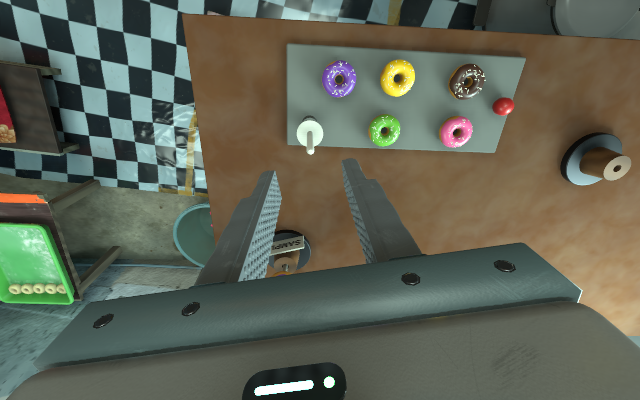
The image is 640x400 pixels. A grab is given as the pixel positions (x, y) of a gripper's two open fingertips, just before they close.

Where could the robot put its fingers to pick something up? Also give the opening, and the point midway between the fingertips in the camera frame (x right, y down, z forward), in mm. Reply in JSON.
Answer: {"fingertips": [[390, 102], [400, 51]], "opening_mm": 66, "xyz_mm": [107, -173, 389]}

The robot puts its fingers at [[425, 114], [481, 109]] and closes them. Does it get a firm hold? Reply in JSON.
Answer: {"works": false, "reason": "slips"}

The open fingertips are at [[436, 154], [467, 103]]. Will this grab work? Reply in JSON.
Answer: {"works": true}

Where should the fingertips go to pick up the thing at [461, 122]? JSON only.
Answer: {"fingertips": [[440, 150], [464, 109]]}

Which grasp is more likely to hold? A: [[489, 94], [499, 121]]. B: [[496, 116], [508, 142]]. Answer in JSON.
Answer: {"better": "A", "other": "finger_hits_object"}

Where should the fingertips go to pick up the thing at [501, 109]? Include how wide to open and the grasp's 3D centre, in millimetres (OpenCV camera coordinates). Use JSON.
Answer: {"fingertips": [[492, 120], [506, 89]], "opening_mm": 46, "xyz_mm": [267, -141, 410]}

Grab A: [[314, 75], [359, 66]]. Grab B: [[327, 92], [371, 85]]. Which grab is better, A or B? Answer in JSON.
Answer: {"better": "A", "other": "finger_hits_object"}

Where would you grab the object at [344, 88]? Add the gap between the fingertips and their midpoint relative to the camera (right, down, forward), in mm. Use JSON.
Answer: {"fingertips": [[330, 102], [346, 52]], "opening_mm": 68, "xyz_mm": [25, -171, 386]}

